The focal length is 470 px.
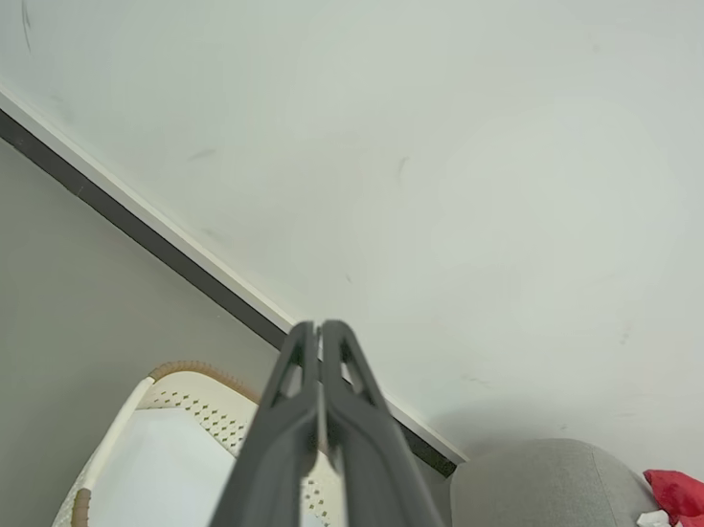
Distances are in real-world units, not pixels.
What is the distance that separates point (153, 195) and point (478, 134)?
18.21 inches

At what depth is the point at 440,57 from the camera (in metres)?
0.563

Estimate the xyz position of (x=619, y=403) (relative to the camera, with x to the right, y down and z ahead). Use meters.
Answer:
(0.451, 0.238, 0.809)

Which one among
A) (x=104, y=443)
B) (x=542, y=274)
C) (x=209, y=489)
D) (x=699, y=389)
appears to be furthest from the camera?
(x=699, y=389)

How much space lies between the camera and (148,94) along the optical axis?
609 millimetres

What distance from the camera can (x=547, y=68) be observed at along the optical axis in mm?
560

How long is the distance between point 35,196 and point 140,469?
42.9cm

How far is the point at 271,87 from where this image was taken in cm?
59.3

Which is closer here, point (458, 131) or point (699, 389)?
point (458, 131)

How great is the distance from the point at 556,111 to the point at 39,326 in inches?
26.35

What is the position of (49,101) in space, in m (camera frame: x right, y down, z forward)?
(-0.419, -0.226, 0.624)

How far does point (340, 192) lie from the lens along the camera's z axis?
659 mm

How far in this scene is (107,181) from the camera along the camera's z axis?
0.668 meters

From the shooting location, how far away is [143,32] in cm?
57.0

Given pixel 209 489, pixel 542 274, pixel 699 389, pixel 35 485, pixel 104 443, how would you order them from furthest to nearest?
pixel 699 389 > pixel 542 274 > pixel 209 489 > pixel 35 485 > pixel 104 443

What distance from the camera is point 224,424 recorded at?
527 mm

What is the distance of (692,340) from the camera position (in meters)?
0.732

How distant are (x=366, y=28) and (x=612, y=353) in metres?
0.604

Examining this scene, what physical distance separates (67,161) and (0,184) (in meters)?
0.094

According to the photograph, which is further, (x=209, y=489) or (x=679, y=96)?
(x=679, y=96)

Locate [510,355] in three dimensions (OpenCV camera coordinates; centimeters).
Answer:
(25.9, 15.1, 78.0)

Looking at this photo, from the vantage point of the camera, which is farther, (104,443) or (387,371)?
(387,371)

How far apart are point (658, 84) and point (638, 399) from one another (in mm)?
509
